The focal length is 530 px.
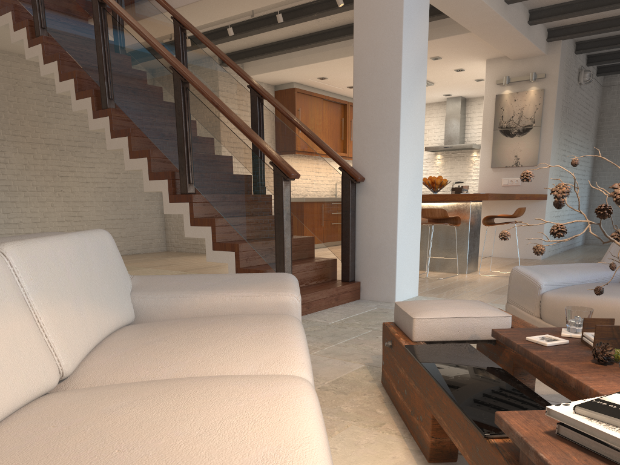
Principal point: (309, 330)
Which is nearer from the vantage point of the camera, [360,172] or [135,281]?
[135,281]

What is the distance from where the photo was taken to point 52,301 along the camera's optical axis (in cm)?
148

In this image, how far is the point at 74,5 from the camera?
4795 mm

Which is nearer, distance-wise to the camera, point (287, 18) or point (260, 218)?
point (260, 218)

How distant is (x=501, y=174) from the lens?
7771mm

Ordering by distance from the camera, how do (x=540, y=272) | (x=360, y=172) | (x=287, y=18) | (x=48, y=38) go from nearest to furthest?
1. (x=540, y=272)
2. (x=360, y=172)
3. (x=48, y=38)
4. (x=287, y=18)

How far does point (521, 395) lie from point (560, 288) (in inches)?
53.7

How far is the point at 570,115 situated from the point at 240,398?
860cm

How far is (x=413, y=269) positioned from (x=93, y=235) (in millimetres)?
3232

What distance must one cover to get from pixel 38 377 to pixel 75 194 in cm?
779

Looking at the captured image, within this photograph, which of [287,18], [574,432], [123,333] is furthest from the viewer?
[287,18]

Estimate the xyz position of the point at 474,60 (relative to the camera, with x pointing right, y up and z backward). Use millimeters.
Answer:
(2380, 3905, -7615)

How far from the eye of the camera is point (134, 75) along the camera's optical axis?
4.50m

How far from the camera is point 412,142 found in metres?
4.37

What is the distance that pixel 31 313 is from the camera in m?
1.36

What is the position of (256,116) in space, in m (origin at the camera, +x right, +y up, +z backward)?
(-0.50, 1.98, -4.89)

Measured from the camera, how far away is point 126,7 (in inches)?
224

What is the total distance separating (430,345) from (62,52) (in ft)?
17.1

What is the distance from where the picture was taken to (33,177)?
7606 mm

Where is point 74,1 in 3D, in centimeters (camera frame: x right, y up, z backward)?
(-214, 299, -479)

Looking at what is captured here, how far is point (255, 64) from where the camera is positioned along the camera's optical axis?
27.4ft

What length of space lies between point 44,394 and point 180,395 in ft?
1.35

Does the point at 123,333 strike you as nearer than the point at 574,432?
No
